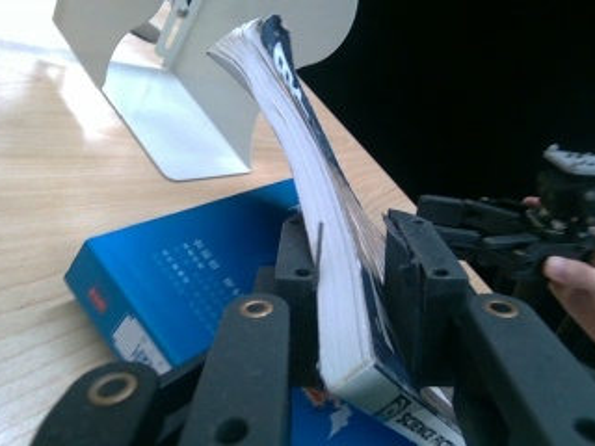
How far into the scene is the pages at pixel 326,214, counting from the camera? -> 9 cm
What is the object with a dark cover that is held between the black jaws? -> It is a thick paperback book.
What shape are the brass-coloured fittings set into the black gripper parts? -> Round, like rings
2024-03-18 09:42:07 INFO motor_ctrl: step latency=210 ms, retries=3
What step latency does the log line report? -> 210 ms
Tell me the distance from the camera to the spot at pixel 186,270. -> 18 cm
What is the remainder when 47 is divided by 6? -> The remainder is 5, because 6 times 7 is 42.
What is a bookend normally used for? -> Keeping books upright
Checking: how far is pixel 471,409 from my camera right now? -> 7 cm
